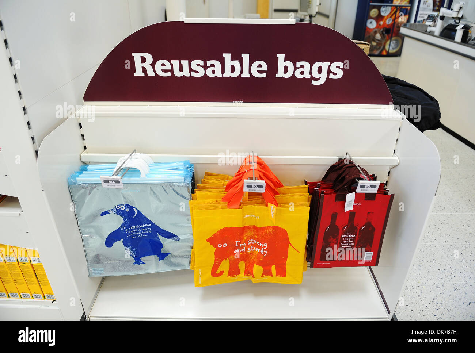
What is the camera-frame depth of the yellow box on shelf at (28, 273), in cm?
164.0
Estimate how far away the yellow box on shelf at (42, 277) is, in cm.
163.7
